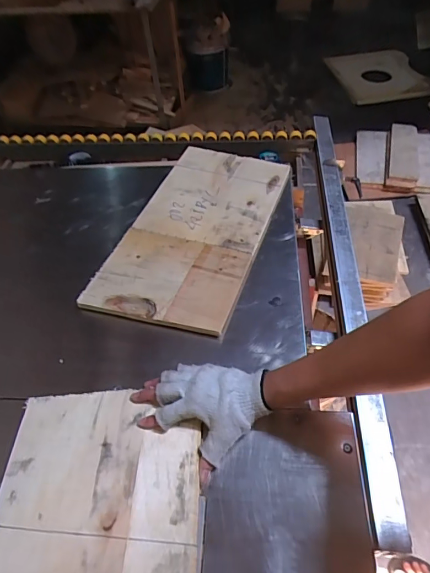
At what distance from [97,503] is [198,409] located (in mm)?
163

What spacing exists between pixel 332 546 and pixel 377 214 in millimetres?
1321

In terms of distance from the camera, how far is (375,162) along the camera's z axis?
1850 mm

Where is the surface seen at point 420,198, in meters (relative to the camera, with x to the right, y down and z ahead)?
(0.852, -0.367, 1.659)

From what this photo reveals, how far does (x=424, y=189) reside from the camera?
1.685m

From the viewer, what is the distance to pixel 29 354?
2.077 feet

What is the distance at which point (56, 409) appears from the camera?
561 mm

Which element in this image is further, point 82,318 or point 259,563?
point 82,318

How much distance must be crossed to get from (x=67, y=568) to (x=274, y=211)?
0.638m

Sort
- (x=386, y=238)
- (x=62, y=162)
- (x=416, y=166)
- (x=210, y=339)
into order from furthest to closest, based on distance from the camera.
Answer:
(x=416, y=166)
(x=386, y=238)
(x=62, y=162)
(x=210, y=339)

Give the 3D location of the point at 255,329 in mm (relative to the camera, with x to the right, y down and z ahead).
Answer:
(65, 69, 641)

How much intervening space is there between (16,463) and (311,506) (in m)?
0.377

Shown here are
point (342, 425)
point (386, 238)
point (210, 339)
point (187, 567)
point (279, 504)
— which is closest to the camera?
point (187, 567)

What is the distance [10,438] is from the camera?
0.554m

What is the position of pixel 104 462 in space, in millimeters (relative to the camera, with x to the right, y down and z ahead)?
(-142, 226, 513)

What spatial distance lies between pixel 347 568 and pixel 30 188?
91.2 centimetres

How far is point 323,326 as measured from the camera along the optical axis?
110.2cm

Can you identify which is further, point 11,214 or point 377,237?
point 377,237

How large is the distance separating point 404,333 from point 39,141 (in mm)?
1017

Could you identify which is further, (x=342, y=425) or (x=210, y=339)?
(x=210, y=339)

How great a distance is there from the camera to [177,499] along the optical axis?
482 mm

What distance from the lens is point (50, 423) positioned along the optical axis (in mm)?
550

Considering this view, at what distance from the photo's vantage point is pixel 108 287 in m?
0.692
